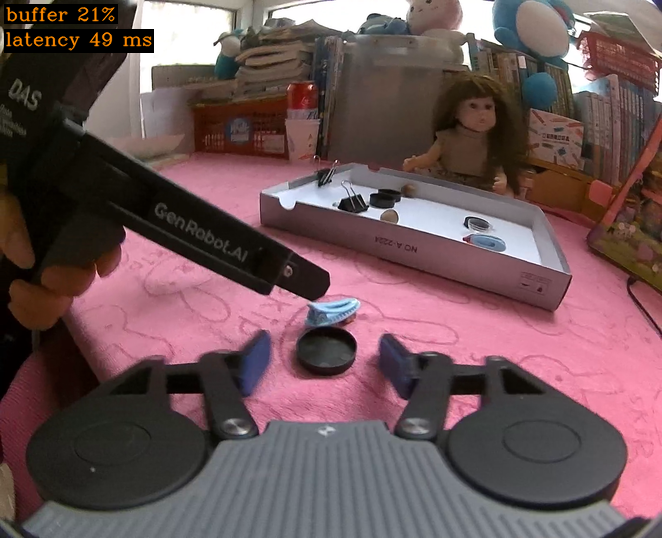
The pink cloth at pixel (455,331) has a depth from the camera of 186 millimeters.
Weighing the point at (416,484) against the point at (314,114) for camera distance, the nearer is the point at (416,484).
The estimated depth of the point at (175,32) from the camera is 647 millimeters.
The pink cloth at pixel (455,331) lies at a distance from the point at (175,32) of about 1023 millimeters.
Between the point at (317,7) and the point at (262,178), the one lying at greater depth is the point at (317,7).
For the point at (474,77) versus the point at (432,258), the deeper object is the point at (474,77).
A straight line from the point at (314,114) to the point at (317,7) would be 514 millimeters long.
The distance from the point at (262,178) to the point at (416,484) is 515 millimeters.
